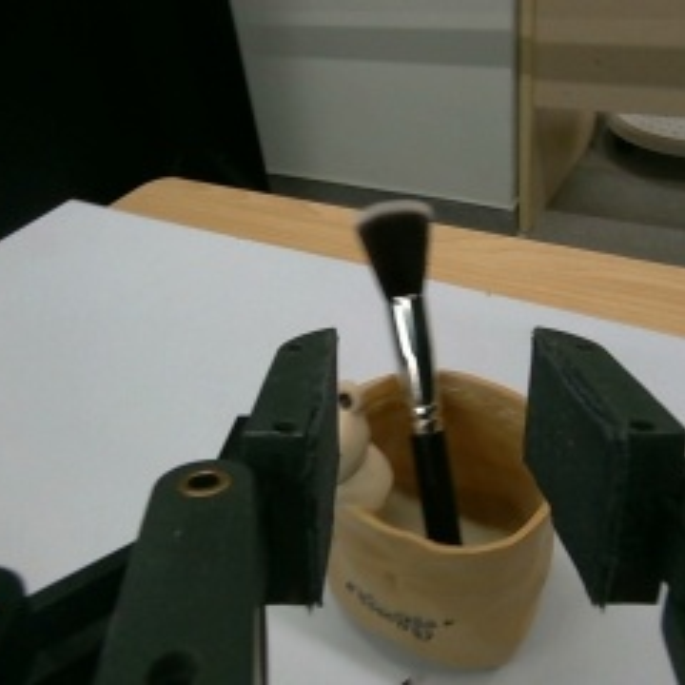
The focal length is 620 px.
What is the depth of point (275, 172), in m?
1.738
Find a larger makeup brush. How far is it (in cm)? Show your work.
Position in the image: (392, 224)
Edge pixels: (392, 201), (420, 499)
Span in pixels = √((420 − 392)² + (499 − 201)²) = 299 px
Real span ≈ 9.9 cm
Depth = focal length × real span ÷ span in pixels = 620 × 9.9 ÷ 299 = 20.5 cm
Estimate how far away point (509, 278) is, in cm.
41.5
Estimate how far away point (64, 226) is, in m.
0.517
